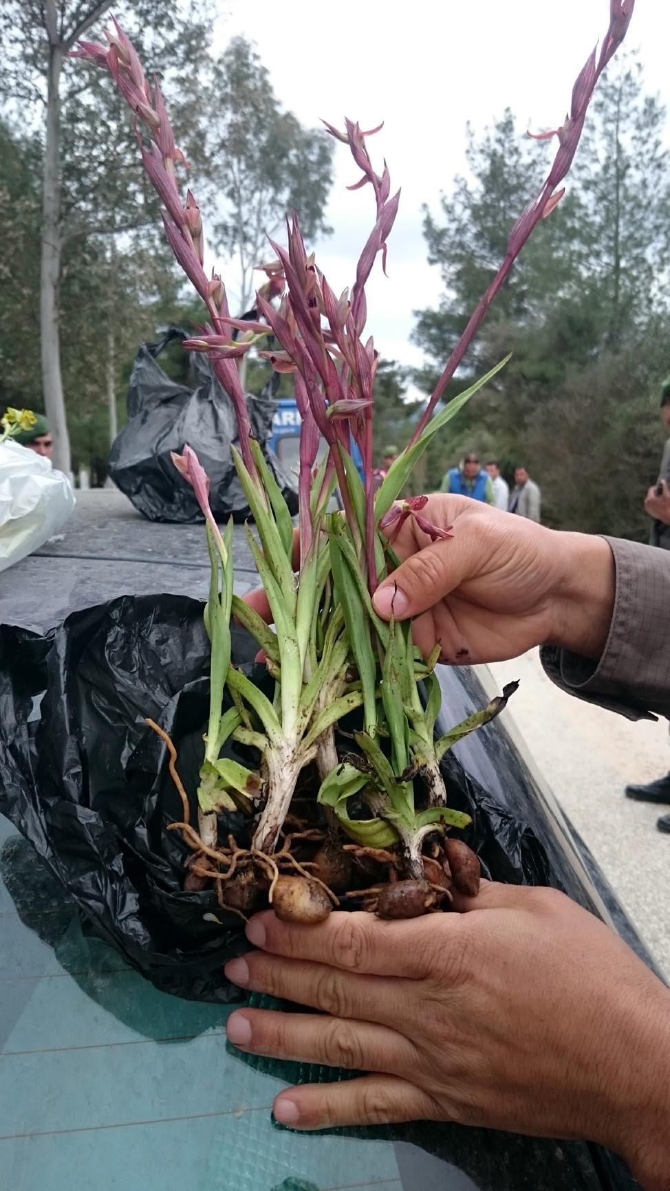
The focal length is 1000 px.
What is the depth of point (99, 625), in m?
0.503
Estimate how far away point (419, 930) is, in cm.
42.3
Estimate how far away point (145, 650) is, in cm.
51.6
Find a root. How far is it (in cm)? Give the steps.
Position in the image: (172, 766)
Edges: (153, 719), (190, 817)
Span in pixels = √((190 - 153)² + (817 - 719)²) = 105 px
Physical span ≈ 4.7 cm
Distance from the camera = focal length · physical span / span in pixels = 1000 · 4.7 / 105 = 44.8 cm
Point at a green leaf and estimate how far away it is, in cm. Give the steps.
Position in the image: (217, 644)
Edges: (208, 525), (214, 759)
Span in pixels = √((214 - 208)² + (759 - 525)²) = 234 px
Physical span ≈ 10.9 cm
Distance from the camera = focal length · physical span / span in pixels = 1000 · 10.9 / 234 = 46.6 cm
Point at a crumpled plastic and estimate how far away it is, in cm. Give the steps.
Position in the image: (184, 425)
Edges: (136, 359), (236, 518)
Span in pixels = √((236 - 136)² + (518 - 359)²) = 188 px
Physical span ≈ 20.5 cm
Distance from the camera = focal length · physical span / span in pixels = 1000 · 20.5 / 188 = 109.0 cm
